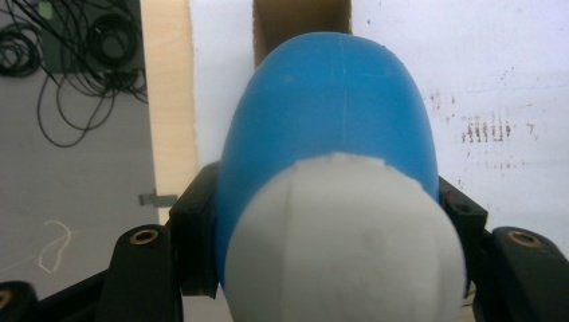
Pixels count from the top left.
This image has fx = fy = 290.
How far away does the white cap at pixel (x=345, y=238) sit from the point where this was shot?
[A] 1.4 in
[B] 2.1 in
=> [B]
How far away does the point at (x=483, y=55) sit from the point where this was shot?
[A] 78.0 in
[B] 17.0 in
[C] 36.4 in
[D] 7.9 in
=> [B]
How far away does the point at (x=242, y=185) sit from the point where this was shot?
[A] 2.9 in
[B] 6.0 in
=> [A]
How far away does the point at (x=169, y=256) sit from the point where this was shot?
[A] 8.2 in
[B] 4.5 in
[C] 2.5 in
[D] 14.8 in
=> [C]
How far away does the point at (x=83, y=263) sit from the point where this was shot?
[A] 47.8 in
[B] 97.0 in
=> [A]
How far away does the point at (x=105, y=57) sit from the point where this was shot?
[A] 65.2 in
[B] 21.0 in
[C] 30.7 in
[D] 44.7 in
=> [D]
